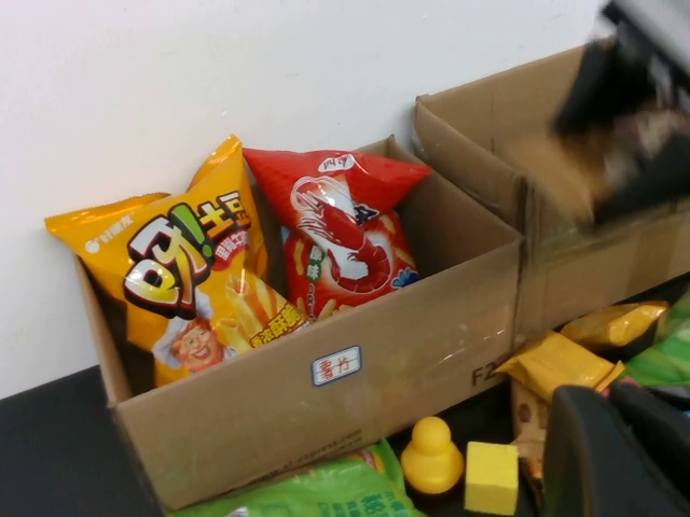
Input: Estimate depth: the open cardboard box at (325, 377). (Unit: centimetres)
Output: 46.0
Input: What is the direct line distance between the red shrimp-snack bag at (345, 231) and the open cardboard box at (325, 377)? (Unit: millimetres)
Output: 142
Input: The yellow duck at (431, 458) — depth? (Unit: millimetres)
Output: 505
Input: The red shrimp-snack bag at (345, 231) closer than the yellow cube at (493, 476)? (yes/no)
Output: No
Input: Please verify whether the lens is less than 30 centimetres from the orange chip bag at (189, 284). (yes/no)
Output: No
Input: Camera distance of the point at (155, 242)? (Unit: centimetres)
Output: 51.5
